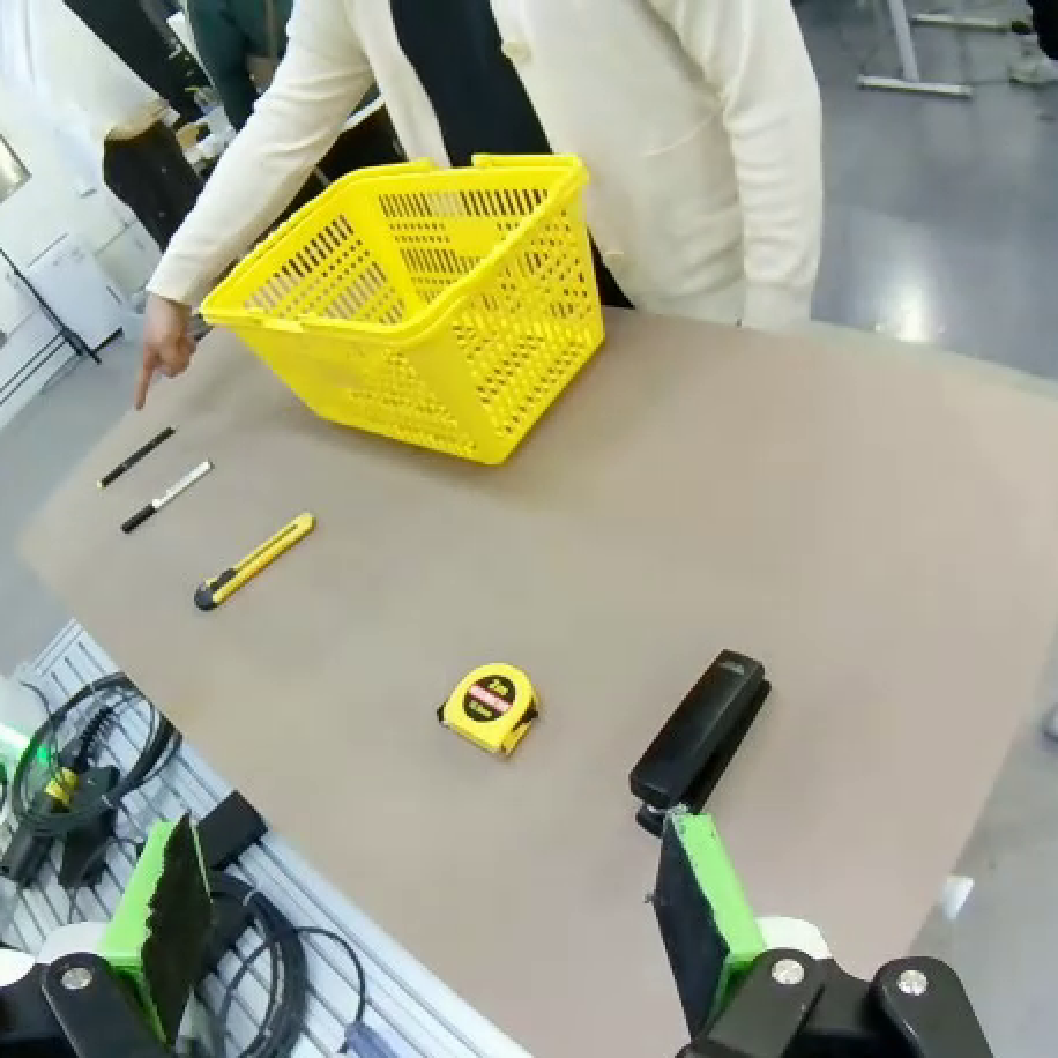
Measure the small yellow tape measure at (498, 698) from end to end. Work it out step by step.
True size ≈ 6.0 cm
Edges: (470, 739), (519, 669)
Size in pixels = √((519 - 470)² + (739 - 669)²) = 85 px
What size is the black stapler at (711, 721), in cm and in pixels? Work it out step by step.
True size ≈ 12.2 cm
Edges: (641, 826), (753, 659)
Size in pixels = √((753 - 641)² + (826 - 659)²) = 201 px
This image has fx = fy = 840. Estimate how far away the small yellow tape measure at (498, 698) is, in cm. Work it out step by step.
Depth = focal length × true size / size in pixels = 840 × 6.0 / 85 = 59.3 cm
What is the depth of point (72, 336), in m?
4.243
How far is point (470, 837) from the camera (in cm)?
53.7
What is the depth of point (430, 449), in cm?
78.9
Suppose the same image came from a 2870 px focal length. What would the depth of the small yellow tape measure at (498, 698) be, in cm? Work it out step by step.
Depth = focal length × true size / size in pixels = 2870 × 6.0 / 85 = 202.6 cm
